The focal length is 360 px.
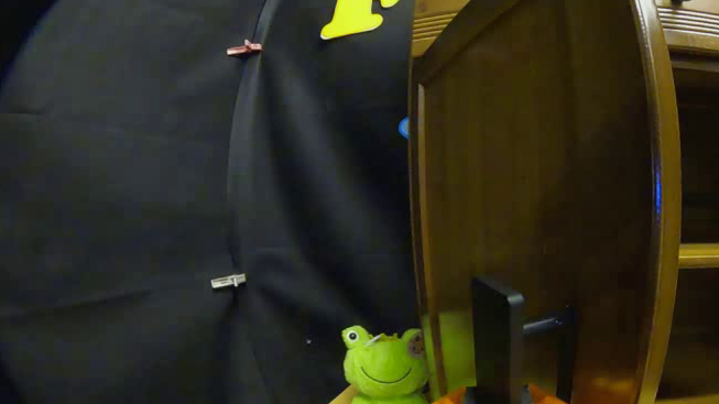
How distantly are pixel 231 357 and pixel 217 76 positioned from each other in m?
0.841

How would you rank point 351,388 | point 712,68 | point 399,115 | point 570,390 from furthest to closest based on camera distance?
point 399,115, point 351,388, point 712,68, point 570,390

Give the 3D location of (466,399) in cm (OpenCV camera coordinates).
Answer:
(3.5, 8.8, 11.4)

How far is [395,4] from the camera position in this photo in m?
0.780

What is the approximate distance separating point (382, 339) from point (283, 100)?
2.411 ft

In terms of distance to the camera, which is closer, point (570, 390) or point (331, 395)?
point (570, 390)

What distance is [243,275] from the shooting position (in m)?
0.935

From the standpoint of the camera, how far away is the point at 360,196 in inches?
33.53

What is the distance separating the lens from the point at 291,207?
933 millimetres

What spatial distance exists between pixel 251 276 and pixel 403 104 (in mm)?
641

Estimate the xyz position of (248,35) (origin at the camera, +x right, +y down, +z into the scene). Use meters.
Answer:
(-0.396, -0.565, 0.950)

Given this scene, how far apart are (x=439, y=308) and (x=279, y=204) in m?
0.701

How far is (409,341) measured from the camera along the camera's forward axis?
1.579 ft

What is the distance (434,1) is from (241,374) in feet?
3.417

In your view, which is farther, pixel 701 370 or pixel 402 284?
pixel 402 284

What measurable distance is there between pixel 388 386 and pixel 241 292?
602 millimetres

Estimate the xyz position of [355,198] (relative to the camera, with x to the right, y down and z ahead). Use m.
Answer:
(-0.011, -0.009, 0.858)

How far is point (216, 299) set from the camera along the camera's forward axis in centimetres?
86.4

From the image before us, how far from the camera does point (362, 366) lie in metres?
0.478

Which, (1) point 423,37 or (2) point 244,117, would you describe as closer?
(1) point 423,37

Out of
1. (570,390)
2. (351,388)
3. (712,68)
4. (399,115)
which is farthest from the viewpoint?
(399,115)

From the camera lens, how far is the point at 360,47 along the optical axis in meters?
0.826

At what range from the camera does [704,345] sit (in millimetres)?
363
